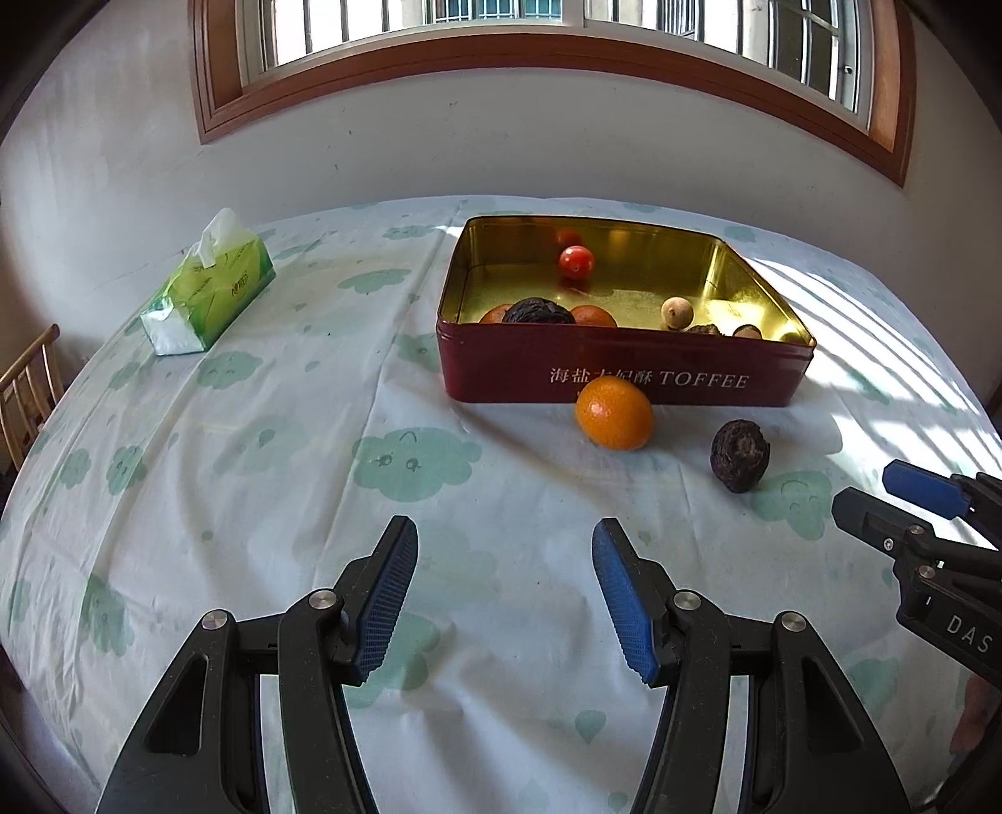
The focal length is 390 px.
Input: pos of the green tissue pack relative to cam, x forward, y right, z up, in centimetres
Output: (27.0, -26.8, 13.7)
